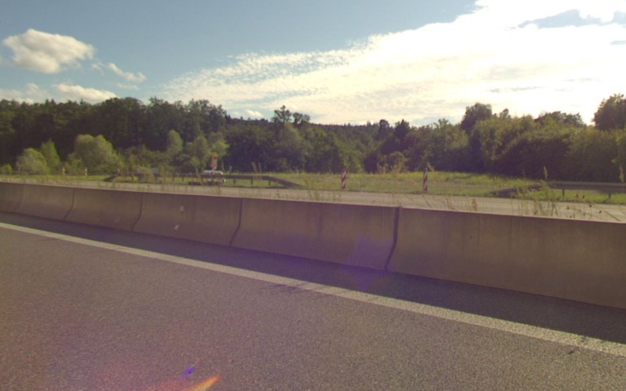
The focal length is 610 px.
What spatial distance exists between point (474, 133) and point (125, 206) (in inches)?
1889

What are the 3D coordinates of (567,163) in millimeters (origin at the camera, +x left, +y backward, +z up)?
(-17969, -41466, 2105)

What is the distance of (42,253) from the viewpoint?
10.8 metres

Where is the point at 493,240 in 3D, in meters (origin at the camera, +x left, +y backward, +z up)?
(-2.09, -6.94, -0.51)

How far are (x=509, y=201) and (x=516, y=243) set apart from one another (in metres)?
20.3

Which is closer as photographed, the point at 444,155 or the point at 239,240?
the point at 239,240

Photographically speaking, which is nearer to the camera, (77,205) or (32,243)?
(32,243)

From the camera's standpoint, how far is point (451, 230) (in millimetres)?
7423

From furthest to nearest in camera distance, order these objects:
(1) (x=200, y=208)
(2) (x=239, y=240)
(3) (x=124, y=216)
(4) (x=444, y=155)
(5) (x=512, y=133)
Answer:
(4) (x=444, y=155) → (5) (x=512, y=133) → (3) (x=124, y=216) → (1) (x=200, y=208) → (2) (x=239, y=240)

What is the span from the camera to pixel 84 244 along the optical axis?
1187 cm

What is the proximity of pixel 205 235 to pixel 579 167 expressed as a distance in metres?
34.3

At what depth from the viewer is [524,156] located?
44866 millimetres

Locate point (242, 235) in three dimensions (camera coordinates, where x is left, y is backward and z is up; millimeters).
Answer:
(1118, -10462, -624)

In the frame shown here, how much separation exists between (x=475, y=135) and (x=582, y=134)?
41.8ft

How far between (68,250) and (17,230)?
4303mm

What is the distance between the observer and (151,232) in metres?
12.6

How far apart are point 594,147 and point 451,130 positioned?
3042 cm

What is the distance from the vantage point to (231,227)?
35.6ft

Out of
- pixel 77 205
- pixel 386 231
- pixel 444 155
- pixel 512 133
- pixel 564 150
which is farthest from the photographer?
pixel 444 155

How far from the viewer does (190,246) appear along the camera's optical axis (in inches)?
437

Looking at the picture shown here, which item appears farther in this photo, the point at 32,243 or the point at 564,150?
the point at 564,150

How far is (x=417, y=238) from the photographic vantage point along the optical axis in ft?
25.5

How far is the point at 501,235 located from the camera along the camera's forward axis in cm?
690
